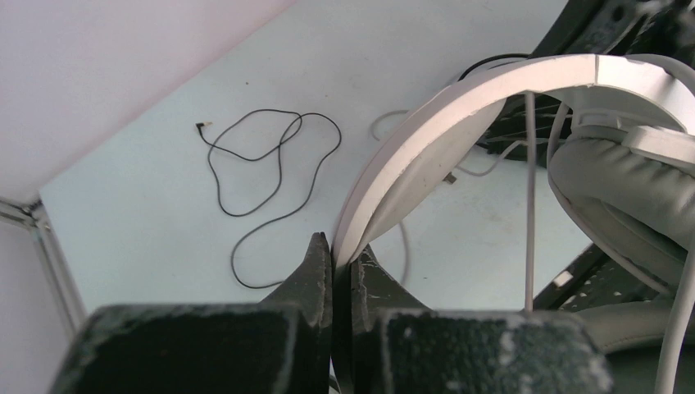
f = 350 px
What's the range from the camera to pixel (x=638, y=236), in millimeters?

137 millimeters

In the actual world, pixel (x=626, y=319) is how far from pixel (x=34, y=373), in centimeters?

69.2 centimeters

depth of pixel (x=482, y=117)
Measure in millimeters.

116 millimeters

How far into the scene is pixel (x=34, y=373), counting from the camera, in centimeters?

49.5 centimeters

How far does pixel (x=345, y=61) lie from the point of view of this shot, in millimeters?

650 millimeters

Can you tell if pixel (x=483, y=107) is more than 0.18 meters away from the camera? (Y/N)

N

